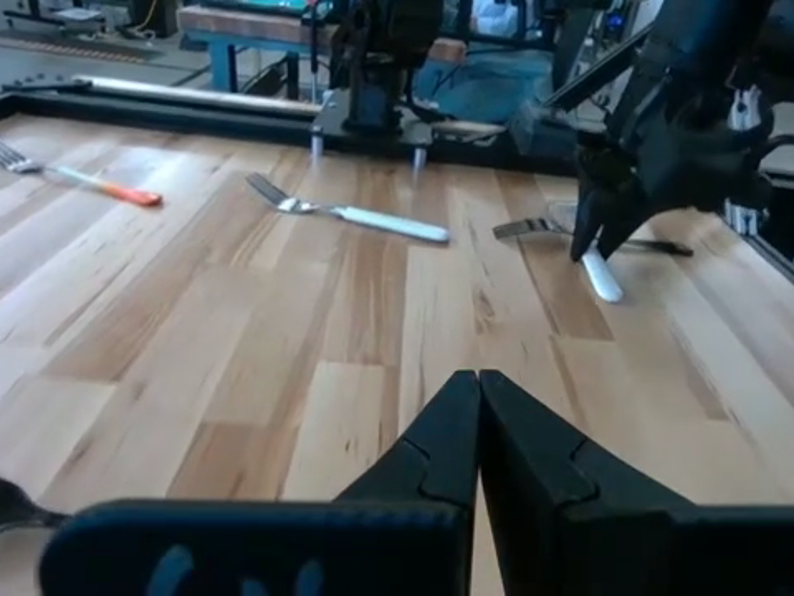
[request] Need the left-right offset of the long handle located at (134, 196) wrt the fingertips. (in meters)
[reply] Left by 0.245 m
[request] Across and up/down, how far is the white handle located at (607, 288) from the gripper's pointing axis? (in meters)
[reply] Right by 0.113 m, down by 0.066 m
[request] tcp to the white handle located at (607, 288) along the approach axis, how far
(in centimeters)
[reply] 26.7 cm
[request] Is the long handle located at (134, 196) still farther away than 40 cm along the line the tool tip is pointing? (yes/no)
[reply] No
